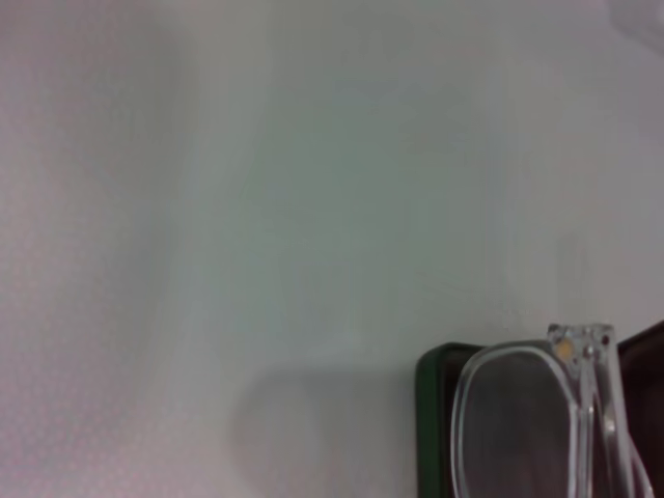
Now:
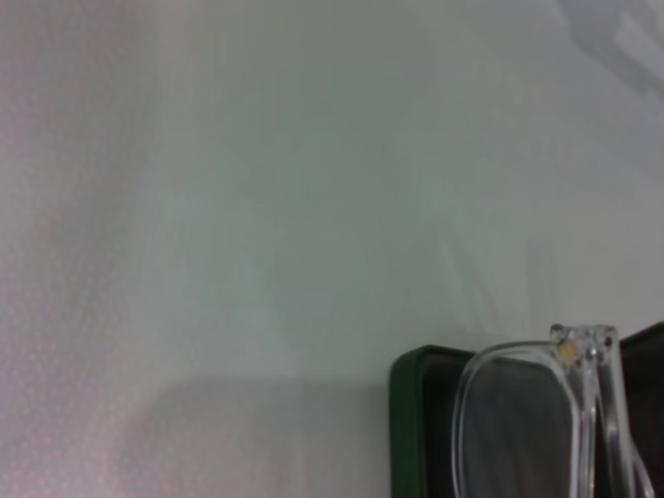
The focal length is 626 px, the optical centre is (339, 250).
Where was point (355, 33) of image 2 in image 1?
[386, 47]
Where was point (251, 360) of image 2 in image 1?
[292, 361]
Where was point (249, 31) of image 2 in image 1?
[284, 58]
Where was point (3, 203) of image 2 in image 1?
[73, 234]
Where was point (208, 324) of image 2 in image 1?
[251, 330]
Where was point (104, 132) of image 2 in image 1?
[156, 164]
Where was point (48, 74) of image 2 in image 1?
[106, 117]
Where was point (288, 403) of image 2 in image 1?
[327, 399]
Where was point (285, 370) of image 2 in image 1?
[323, 370]
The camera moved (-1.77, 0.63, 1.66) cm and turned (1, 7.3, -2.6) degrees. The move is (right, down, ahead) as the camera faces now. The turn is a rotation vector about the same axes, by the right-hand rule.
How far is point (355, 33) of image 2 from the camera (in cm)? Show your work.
Same point in image 1: (386, 47)
Lens distortion: small
With the camera's turn undone = (386, 47) rotated by (-1, -7.3, 2.6) degrees = (315, 60)
Parallax in x = 315 - 355 = -40 px
Pixels from centre = 315 - 339 = -24 px
Depth = (focal length * move right - pixels from centre * move ahead) / parallax = (626 * (-1.77) - (-24) * 1.66) / (-40) = (-1108.02 - (-39.84)) / (-40) = -1068.18 / (-40) = 26.7 cm
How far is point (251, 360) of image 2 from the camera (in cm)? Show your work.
Same point in image 1: (292, 361)
Lens distortion: small
With the camera's turn undone = (292, 361) rotated by (-1, -7.3, 2.6) degrees = (205, 370)
Parallax in x = 205 - 251 = -46 px
Pixels from centre = 205 - 339 = -134 px
Depth = (focal length * move right - pixels from centre * move ahead) / parallax = (626 * (-1.77) - (-134) * 1.66) / (-46) = (-1108.02 - (-222.44)) / (-46) = -885.58 / (-46) = 19.3 cm
